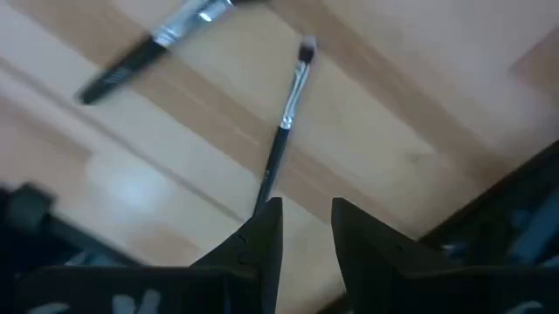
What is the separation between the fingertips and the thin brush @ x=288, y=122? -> 8.6 centimeters
